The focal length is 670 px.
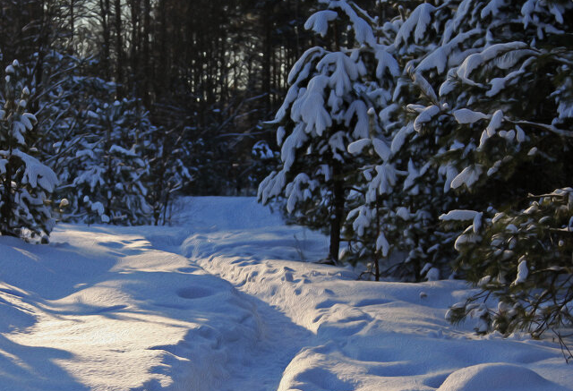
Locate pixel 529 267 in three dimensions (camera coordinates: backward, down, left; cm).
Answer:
(-709, 73, -243)

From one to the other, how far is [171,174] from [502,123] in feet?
60.9

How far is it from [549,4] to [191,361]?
6.20 metres

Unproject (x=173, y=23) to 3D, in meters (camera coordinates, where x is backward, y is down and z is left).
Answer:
(-33.61, -8.55, 5.68)

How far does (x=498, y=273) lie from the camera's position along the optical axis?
7314 millimetres

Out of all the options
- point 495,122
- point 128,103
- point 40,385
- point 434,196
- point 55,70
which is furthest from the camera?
point 128,103

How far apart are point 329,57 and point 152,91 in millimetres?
19403

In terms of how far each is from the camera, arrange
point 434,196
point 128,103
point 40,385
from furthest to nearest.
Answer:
point 128,103 > point 434,196 > point 40,385

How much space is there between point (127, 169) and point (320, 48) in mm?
9904

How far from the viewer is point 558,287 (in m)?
7.06

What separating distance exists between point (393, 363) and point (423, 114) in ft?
8.33

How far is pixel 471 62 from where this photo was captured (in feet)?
23.0

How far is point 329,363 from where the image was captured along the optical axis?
653 centimetres

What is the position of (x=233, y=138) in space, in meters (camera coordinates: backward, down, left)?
(-32.20, -2.72, 2.58)

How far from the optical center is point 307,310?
373 inches

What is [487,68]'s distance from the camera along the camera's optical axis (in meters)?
7.41

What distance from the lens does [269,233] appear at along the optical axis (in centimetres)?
1830

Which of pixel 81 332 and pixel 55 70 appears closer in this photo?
pixel 81 332

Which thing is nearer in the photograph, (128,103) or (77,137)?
(77,137)

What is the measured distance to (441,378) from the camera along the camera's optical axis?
5.87 m

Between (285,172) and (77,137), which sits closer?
(285,172)

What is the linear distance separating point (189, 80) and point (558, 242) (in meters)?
28.3

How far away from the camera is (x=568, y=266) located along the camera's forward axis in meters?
6.87
